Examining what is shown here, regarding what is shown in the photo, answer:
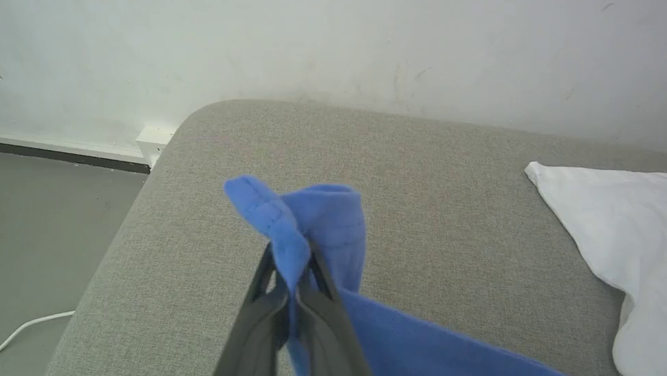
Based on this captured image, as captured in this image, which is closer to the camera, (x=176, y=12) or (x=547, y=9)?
(x=547, y=9)

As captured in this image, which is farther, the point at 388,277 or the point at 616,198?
the point at 616,198

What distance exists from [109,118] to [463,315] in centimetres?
79.8

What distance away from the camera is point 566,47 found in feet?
1.555

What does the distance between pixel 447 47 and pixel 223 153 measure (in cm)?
34.8

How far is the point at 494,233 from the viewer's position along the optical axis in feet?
1.213

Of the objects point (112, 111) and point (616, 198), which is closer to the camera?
point (616, 198)

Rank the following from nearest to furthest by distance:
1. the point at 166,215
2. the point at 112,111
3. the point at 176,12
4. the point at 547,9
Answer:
1. the point at 166,215
2. the point at 547,9
3. the point at 176,12
4. the point at 112,111

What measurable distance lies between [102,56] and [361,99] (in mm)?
487

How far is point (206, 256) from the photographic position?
0.340m

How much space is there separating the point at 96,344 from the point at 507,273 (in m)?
0.389

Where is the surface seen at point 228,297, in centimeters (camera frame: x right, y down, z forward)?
(-9.9, 10.2, 30.9)

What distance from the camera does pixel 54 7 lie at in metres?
0.536

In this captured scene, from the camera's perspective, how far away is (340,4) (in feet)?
1.558

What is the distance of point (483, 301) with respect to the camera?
1.035ft

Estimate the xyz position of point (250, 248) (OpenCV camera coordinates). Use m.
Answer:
(-0.086, 0.063, 0.344)

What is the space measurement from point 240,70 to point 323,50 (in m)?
0.154

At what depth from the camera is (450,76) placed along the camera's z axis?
0.532 m

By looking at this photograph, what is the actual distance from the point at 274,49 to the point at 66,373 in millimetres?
492

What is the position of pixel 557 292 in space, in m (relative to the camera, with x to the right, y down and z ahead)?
(0.208, 0.097, 0.327)

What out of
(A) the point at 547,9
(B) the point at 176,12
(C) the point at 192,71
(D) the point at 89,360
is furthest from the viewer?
(C) the point at 192,71

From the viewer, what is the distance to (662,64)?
469 mm

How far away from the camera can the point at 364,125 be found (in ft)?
1.640
